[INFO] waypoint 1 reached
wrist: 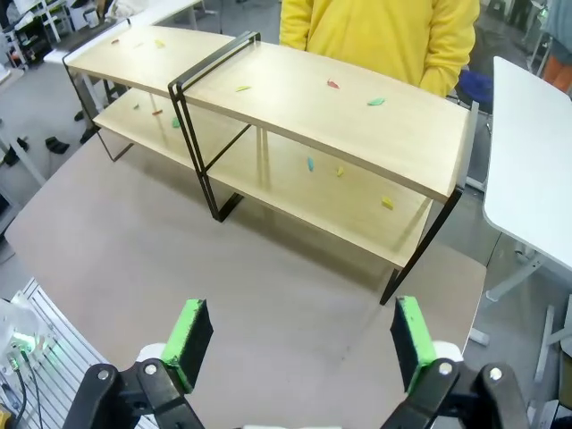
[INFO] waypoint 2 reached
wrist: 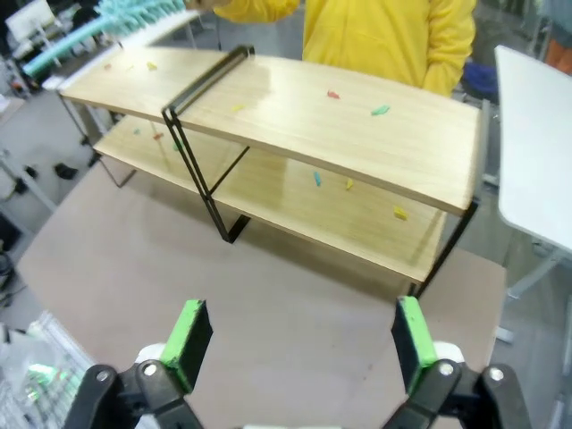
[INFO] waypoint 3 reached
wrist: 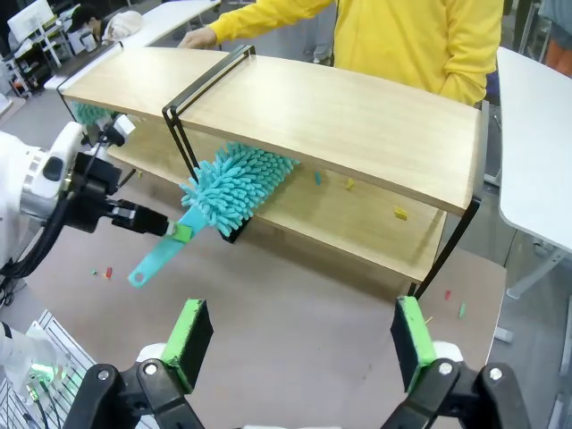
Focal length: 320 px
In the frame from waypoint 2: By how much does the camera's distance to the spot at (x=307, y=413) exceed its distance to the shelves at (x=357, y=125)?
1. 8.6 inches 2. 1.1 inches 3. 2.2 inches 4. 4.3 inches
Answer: 4
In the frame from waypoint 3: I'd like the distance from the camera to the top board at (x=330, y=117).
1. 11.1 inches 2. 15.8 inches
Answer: 2
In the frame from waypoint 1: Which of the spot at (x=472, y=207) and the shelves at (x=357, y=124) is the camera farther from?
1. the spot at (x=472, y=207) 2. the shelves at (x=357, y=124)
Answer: 1
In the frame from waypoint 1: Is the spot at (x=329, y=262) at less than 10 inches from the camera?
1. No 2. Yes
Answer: 1
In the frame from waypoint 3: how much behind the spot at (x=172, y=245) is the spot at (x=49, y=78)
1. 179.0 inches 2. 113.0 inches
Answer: 2
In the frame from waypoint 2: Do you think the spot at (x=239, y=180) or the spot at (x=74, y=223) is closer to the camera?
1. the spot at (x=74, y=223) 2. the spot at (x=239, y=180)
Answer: 2
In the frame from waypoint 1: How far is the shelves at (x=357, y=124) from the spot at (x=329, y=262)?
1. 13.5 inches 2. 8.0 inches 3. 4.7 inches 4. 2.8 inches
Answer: 1
